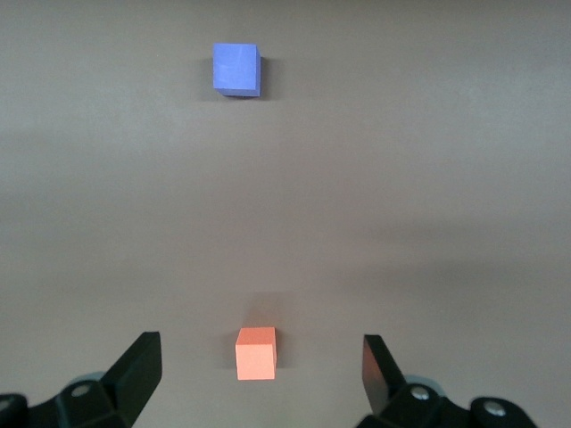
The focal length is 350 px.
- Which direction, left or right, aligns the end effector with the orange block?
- Left.
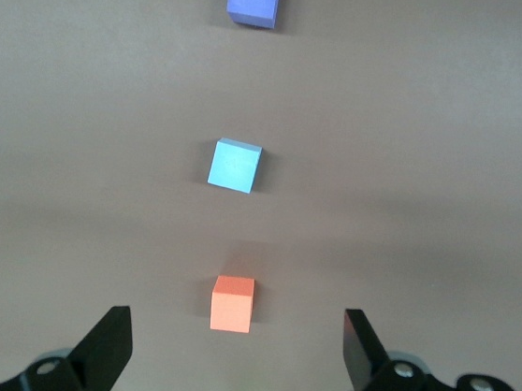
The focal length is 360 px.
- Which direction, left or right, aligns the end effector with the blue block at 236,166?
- Left.
